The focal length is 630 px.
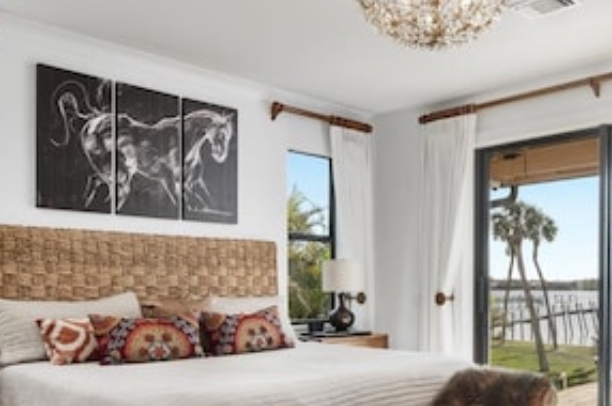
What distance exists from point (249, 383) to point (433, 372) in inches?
38.0

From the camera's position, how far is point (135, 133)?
4566 millimetres

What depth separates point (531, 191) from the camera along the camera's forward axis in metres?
4.85

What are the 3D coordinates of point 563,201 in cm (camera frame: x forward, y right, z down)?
(459, 197, -1)

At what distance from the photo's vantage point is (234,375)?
9.61 feet

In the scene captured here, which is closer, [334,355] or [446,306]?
[334,355]

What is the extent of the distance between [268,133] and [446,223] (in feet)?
5.30

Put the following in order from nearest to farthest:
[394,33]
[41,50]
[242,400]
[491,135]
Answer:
1. [242,400]
2. [394,33]
3. [41,50]
4. [491,135]

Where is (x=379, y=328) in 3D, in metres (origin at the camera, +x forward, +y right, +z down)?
(5.67, 0.70, 1.16)

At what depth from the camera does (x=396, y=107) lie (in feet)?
18.7

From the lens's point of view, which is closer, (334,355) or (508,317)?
(334,355)

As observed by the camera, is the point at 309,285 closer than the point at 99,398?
No

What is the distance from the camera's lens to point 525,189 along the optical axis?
193 inches

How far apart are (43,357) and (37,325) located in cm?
18

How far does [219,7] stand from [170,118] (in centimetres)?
115

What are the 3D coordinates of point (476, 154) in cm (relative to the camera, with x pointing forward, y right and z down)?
(527, 146, -40)

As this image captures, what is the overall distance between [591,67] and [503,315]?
79.1 inches

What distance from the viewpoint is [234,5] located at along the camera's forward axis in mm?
3778

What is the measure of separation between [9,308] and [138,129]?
147 cm

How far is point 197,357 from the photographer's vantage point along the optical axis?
3.70 meters

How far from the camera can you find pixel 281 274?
17.1 feet

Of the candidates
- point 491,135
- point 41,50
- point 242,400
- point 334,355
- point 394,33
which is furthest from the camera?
point 491,135

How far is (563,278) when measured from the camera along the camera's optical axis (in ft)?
14.8
